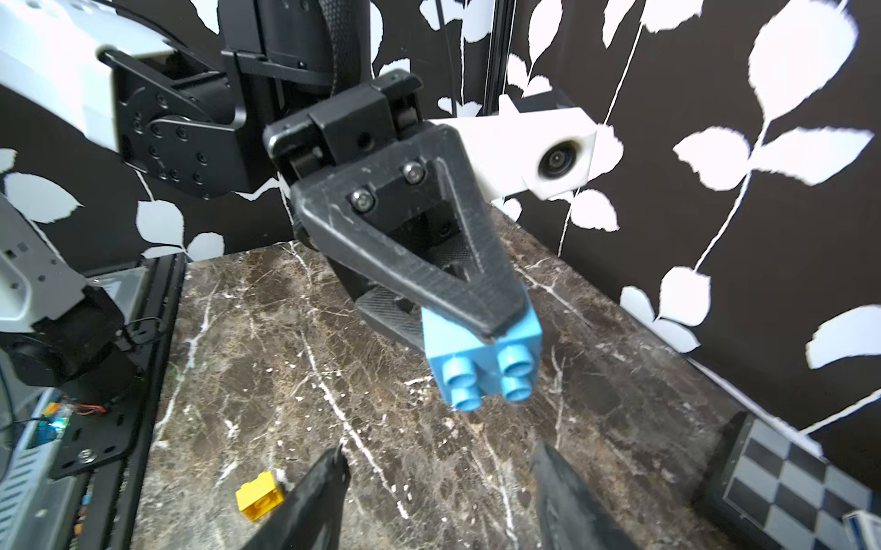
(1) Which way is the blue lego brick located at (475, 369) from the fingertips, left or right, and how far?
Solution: Looks like 10 millimetres to the right.
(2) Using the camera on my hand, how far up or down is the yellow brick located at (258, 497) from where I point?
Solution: It's 222 millimetres down.
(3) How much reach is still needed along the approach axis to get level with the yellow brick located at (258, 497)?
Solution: 118 millimetres in the pointing direction.
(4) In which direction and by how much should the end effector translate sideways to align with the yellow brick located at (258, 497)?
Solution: Looks like 176 millimetres to the left.
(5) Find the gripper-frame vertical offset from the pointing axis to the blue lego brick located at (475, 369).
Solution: It's 28 millimetres up.
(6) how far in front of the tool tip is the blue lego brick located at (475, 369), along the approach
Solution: 6 millimetres.
